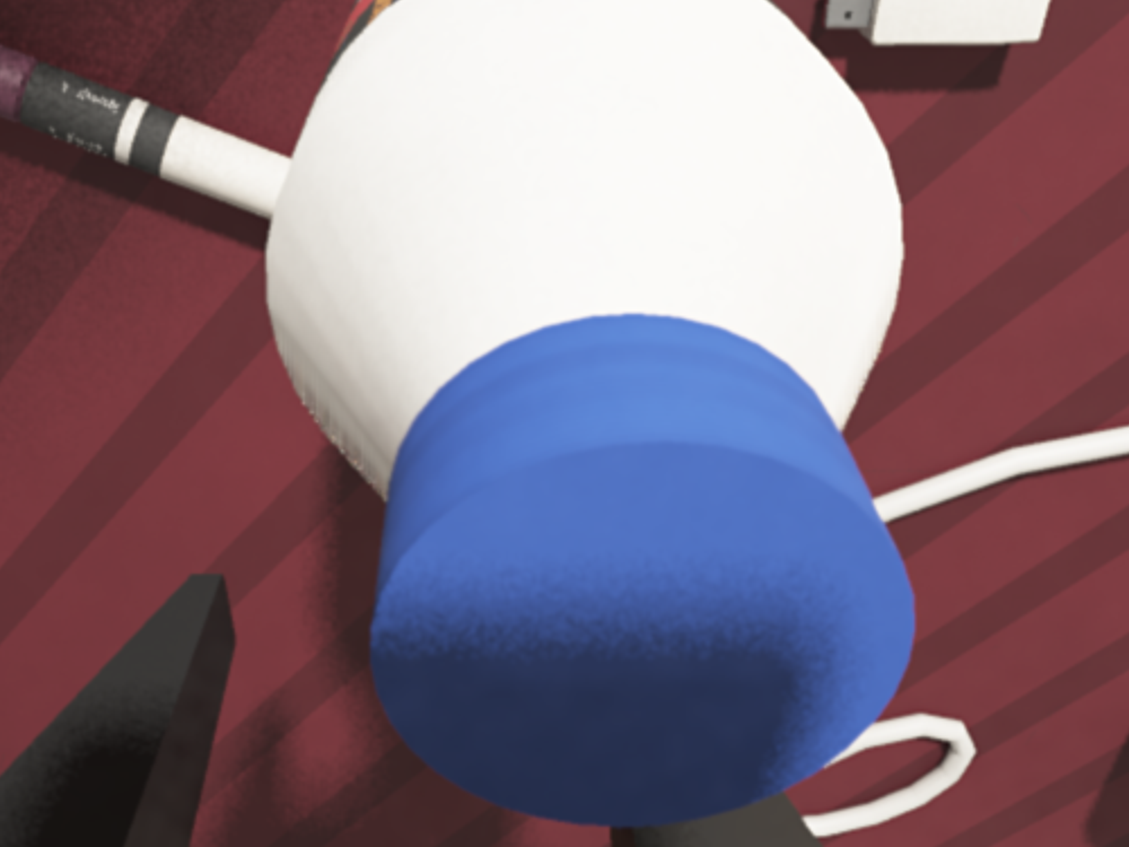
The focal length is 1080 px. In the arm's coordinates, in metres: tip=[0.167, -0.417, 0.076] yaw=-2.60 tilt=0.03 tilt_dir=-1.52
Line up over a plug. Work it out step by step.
Plug: at (942, 1)
Spot straight below the gripper: (437, 287)
Error right in the picture: about 0.079 m
Error up in the picture: about 0.054 m
Picture right, in the arm's axes = (cos(yaw), sin(yaw)) = (cos(-2.60), sin(-2.60)) = (-0.857, -0.516)
Picture up, in the arm's axes = (-sin(yaw), cos(yaw)) = (0.516, -0.857)
Move = error right * picture right + error up * picture up = 0.079 * (-0.857, -0.516) + 0.054 * (0.516, -0.857) = (-0.040, -0.087) m
Goal = tip + move = (0.167, -0.417) + (-0.040, -0.087) = (0.127, -0.504) m
Distance to move = sqrt((-0.040)^2 + (-0.087)^2) = 0.096 m
Lined up before the move (within 0.02 m)? 0.096 >= 0.02, so no
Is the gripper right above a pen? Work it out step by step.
Pen: at (114, 125)
Spot straight below the gripper: (437, 287)
Error right in the picture: about -0.051 m
Error up in the picture: about 0.035 m
Picture right, in the arm's axes = (cos(yaw), sin(yaw)) = (cos(-2.60), sin(-2.60)) = (-0.857, -0.516)
Picture up, in the arm's axes = (-sin(yaw), cos(yaw)) = (0.516, -0.857)
Move = error right * picture right + error up * picture up = -0.051 * (-0.857, -0.516) + 0.035 * (0.516, -0.857) = (0.062, -0.004) m
Goal = tip + move = (0.167, -0.417) + (0.062, -0.004) = (0.229, -0.421) m
Distance to move = sqrt(0.062^2 + (-0.004)^2) = 0.062 m
Lined up (within 0.02 m)? 0.062 >= 0.02, so no
